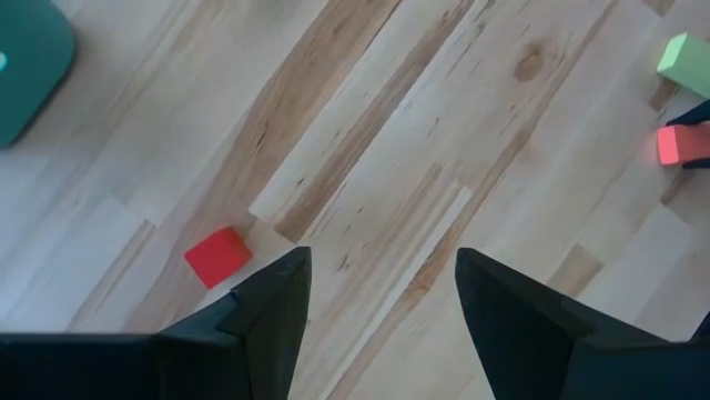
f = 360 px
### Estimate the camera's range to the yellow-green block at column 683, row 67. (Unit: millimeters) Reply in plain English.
The yellow-green block at column 683, row 67 lies at roughly 279 mm from the camera.

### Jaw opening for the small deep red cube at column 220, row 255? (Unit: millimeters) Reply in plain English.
Edge to edge, the small deep red cube at column 220, row 255 spans 37 mm.

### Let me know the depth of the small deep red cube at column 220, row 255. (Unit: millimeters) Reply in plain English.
Along the camera's viewing axis, the small deep red cube at column 220, row 255 is 232 mm out.

